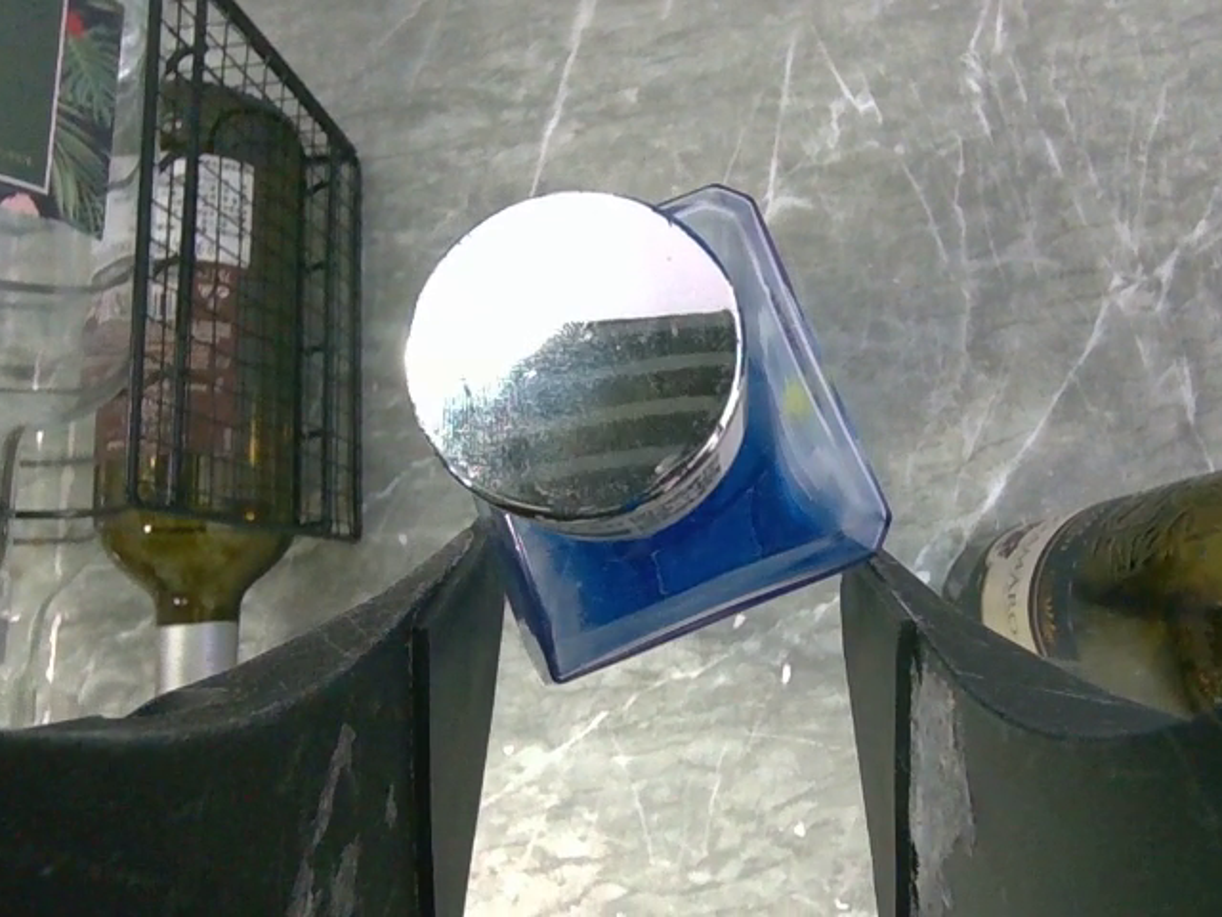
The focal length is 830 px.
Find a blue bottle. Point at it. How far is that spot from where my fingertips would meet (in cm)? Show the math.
Where the fingertips would meet: pixel (685, 559), depth ≈ 14.9 cm
Blue bottle: pixel (736, 533), depth ≈ 13.6 cm
Forward = object depth - fingertip depth = 13.6 - 14.9 = -1.3 cm
Right of the fingertips ≈ 0.9 cm
Down from the fingertips ≈ -0.6 cm
Total distance = √(forward² + right² + down²) = √((-1.3)² + 0.9² + (-0.6)²) = 1.7 cm
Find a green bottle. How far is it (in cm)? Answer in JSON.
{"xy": [1194, 574], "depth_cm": 19.3}
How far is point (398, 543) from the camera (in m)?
0.387
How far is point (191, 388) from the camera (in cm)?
29.6
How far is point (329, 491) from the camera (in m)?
0.362
